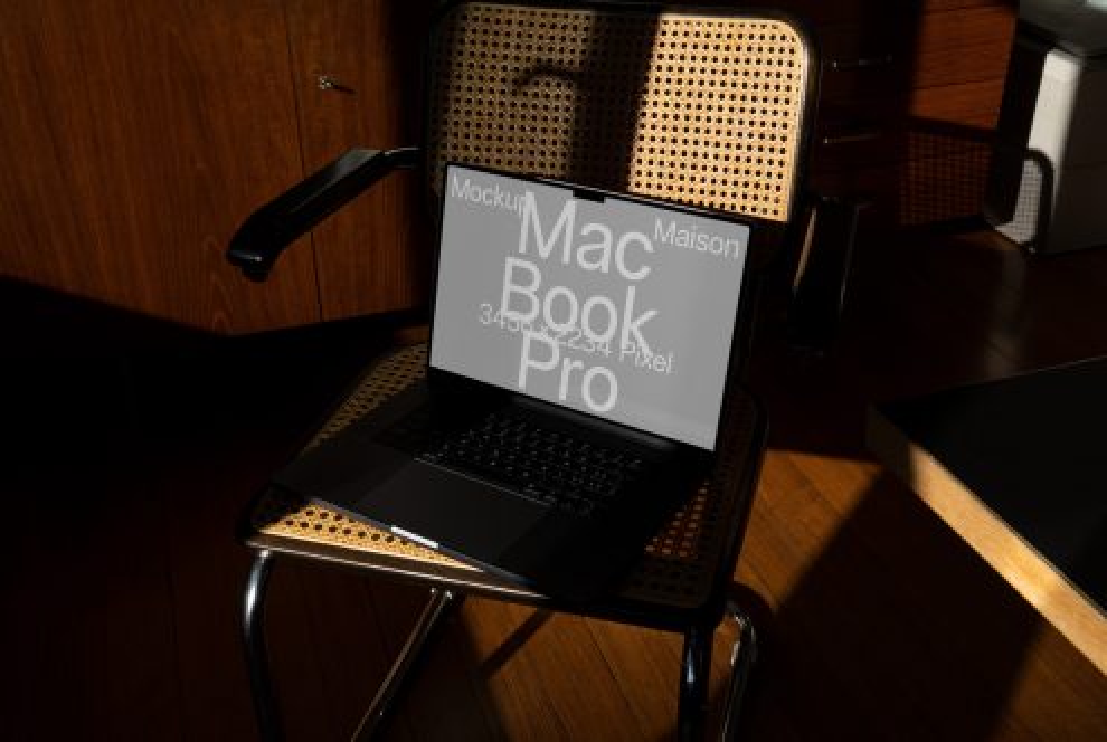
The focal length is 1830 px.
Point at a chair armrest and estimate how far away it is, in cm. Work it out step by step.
Pixel: (309, 206)
Edges: (229, 260), (414, 148)
Apparent size = √((414 - 229)² + (260 - 148)²) = 216 px
True size ≈ 22.5 cm
Distance from the camera = focal length × true size / apparent size = 1830 × 22.5 / 216 = 190.6 cm
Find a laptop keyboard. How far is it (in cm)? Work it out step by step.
Pixel: (537, 461)
Edges: (434, 443), (640, 472)
Apparent size = √((640 - 434)² + (472 - 443)²) = 208 px
True size ≈ 21.0 cm
Distance from the camera = focal length × true size / apparent size = 1830 × 21.0 / 208 = 184.8 cm
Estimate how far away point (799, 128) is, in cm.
197.9
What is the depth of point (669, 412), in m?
1.87
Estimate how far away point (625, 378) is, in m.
1.88
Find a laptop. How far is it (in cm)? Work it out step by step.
Pixel: (549, 383)
Edges: (428, 544), (683, 208)
Apparent size = √((683 - 428)² + (544 - 208)²) = 422 px
True size ≈ 42.9 cm
Distance from the camera = focal length × true size / apparent size = 1830 × 42.9 / 422 = 186.0 cm
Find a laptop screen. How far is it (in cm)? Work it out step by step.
Pixel: (589, 300)
Edges: (441, 244), (730, 352)
Apparent size = √((730 - 441)² + (352 - 244)²) = 309 px
True size ≈ 31.6 cm
Distance from the camera = focal length × true size / apparent size = 1830 × 31.6 / 309 = 187.1 cm
